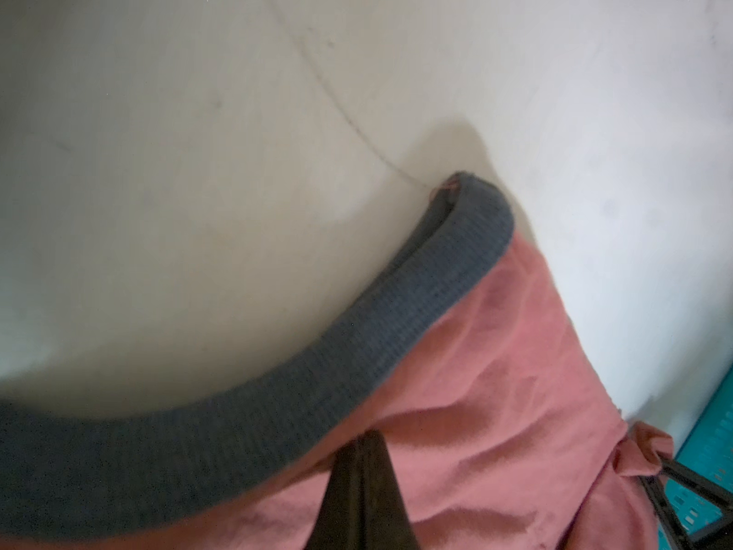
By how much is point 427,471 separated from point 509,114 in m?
0.122

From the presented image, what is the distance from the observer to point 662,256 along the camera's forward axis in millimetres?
170

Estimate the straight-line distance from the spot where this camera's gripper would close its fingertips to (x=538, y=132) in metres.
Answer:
0.108

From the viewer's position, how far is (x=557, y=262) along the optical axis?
12.2 cm

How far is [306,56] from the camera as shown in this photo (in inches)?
2.38

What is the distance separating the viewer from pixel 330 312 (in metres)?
0.083

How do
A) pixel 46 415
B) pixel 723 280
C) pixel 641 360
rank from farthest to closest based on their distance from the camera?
pixel 723 280
pixel 641 360
pixel 46 415

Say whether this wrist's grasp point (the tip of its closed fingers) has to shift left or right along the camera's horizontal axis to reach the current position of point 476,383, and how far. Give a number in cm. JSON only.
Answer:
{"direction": "right", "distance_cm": 4.4}

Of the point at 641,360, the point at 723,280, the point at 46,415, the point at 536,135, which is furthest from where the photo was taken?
the point at 723,280

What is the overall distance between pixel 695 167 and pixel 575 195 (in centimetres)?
9.9

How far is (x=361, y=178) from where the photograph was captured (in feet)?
0.243

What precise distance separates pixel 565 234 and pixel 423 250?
0.232 feet

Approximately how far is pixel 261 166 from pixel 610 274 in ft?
0.530

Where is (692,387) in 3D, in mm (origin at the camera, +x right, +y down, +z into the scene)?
(325, 104, 310)

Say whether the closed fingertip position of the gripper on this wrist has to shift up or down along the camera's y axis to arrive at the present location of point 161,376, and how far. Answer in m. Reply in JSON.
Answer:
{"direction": "up", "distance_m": 0.030}

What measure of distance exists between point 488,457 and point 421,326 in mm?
95

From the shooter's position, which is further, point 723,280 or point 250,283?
point 723,280

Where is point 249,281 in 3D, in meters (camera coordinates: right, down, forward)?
(-0.027, 0.001, 0.070)

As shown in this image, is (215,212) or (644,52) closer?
(215,212)

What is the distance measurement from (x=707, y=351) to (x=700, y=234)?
0.179 meters

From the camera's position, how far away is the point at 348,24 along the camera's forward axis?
6.2 centimetres

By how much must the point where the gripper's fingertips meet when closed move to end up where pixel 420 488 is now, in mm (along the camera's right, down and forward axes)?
(24, 30, 31)

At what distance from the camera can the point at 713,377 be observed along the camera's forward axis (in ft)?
1.121

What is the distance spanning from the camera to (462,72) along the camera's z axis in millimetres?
78

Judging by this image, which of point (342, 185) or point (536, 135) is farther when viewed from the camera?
point (536, 135)

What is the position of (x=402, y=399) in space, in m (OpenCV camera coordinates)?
(0.012, 0.038, 0.099)

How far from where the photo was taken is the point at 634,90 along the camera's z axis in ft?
0.368
